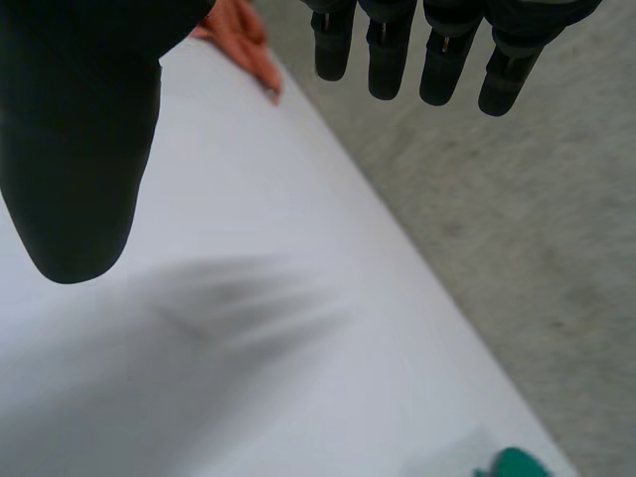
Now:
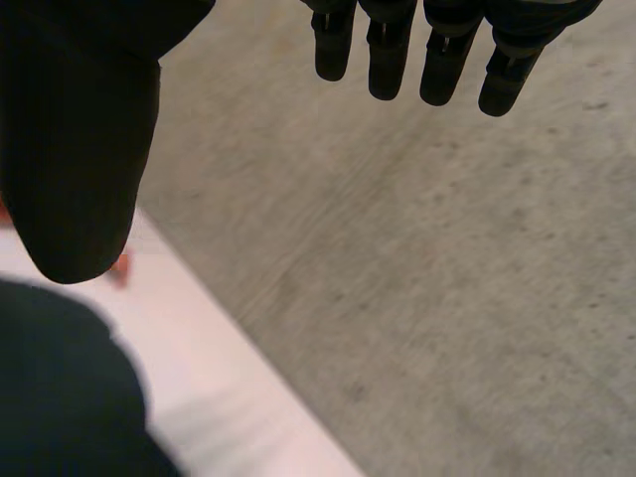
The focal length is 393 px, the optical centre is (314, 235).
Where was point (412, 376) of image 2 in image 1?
[508, 218]
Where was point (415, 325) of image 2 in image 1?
[520, 174]
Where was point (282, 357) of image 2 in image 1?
[391, 194]
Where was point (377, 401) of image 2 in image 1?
[470, 237]
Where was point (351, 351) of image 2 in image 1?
[454, 193]
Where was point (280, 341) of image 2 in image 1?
[391, 180]
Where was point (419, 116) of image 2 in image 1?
out of view
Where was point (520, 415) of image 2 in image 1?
[606, 260]
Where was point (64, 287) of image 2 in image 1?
[238, 93]
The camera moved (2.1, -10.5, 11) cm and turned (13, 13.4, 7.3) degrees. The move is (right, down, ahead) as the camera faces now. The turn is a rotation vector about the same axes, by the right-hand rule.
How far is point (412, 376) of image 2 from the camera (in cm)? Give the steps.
In image 1: (508, 218)
Lens distortion: small
Without the rotation = (508, 218) rotated by (-13, -13.4, -7.3) degrees = (407, 289)
Disparity in y = 289 - 376 = -87 px
Pixels from centre = 289 - 235 = 54 px
Depth = (focal length * move down - pixels from centre * move ahead) / disparity = (393 * (-10.5) - 54 * 11) / (-87) = (-4126.5 - 594) / (-87) = -4720.5 / (-87) = 54.3 cm
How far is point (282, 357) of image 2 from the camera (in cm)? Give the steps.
In image 1: (391, 194)
Lens distortion: small
Without the rotation = (391, 194) rotated by (-13, -13.4, -7.3) degrees = (298, 280)
Disparity in y = 280 - 357 = -77 px
Pixels from centre = 280 - 235 = 45 px
Depth = (focal length * move down - pixels from centre * move ahead) / disparity = (393 * (-10.5) - 45 * 11) / (-77) = (-4126.5 - 495) / (-77) = -4621.5 / (-77) = 60.0 cm
